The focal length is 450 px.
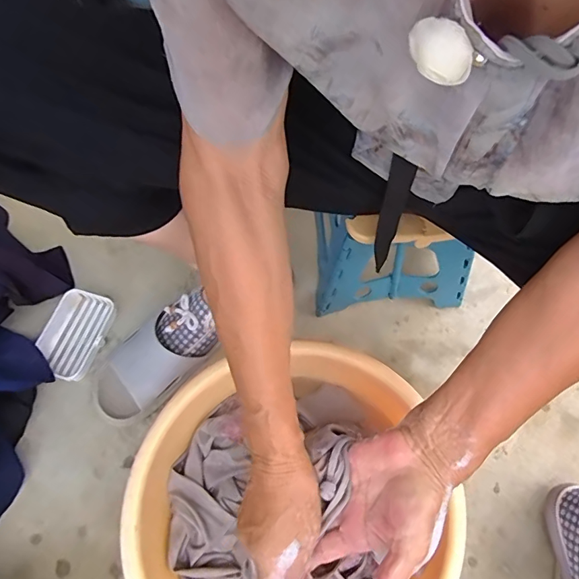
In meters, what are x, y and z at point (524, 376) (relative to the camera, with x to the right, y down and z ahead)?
(0.170, 0.063, 0.309)

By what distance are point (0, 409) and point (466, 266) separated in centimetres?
64.9

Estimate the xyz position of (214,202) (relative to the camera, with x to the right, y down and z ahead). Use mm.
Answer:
(-51, -60, 317)

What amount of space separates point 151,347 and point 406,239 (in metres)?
0.381

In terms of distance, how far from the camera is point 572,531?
51.2cm

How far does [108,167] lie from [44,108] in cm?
5.9

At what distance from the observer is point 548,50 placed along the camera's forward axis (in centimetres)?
17.9

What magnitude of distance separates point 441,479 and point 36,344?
0.603m

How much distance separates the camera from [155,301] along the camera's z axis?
0.739 m

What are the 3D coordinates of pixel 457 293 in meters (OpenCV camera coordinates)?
(0.259, 0.007, 0.668)

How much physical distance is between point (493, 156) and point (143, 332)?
0.536m

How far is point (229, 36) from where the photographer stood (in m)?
0.237

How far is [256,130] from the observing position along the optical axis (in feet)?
0.945

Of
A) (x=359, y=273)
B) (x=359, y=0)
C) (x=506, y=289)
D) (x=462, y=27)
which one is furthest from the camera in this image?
(x=506, y=289)

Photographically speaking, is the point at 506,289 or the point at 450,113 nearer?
the point at 450,113

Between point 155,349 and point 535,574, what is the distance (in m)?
0.597

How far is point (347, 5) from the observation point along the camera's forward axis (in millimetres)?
216

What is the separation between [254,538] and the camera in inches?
14.02

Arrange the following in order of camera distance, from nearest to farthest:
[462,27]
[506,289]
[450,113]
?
[462,27]
[450,113]
[506,289]

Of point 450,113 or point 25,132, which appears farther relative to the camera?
point 25,132

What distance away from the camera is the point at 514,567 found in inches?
22.30

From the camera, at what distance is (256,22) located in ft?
0.725

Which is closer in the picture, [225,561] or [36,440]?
[225,561]
